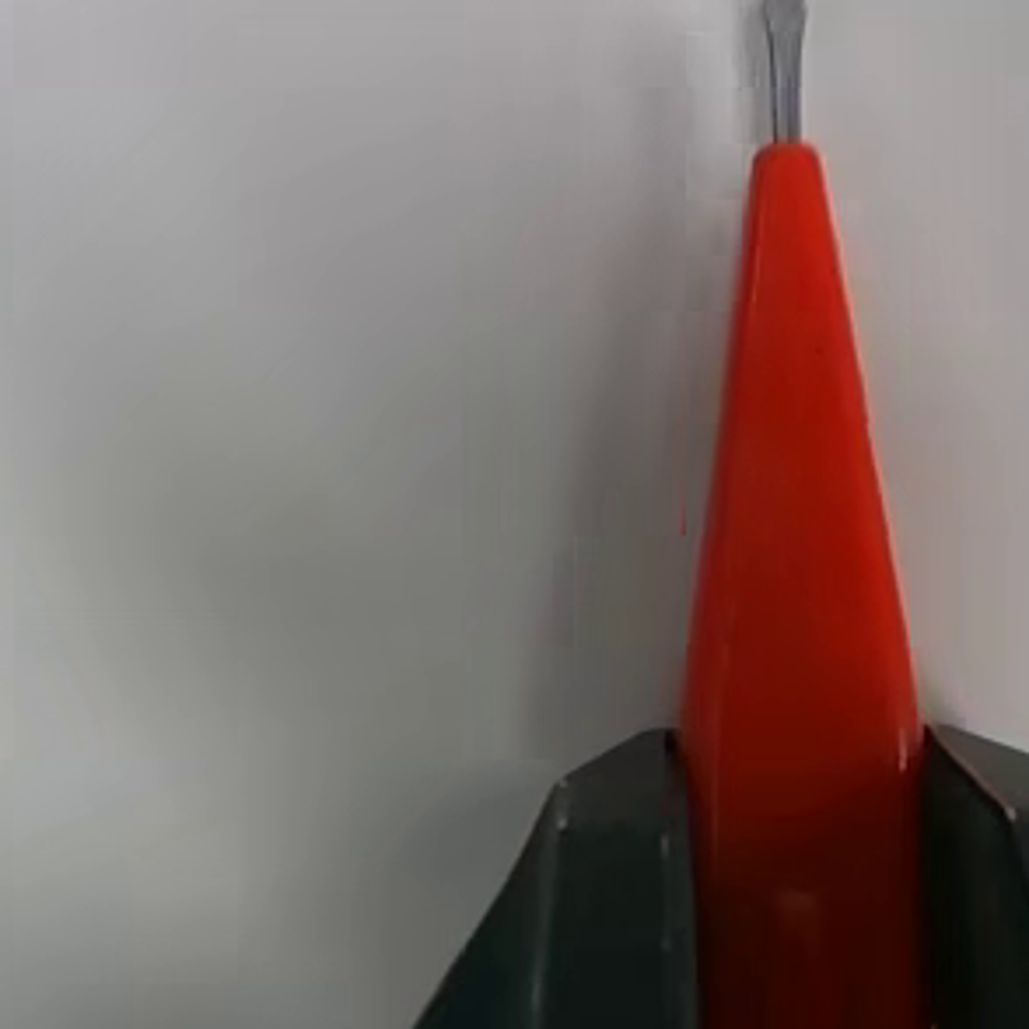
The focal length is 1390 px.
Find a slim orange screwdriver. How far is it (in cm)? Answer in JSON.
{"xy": [803, 740], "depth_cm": 8.8}
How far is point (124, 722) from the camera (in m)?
0.108
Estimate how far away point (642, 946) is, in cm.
6.9
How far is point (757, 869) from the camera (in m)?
0.087
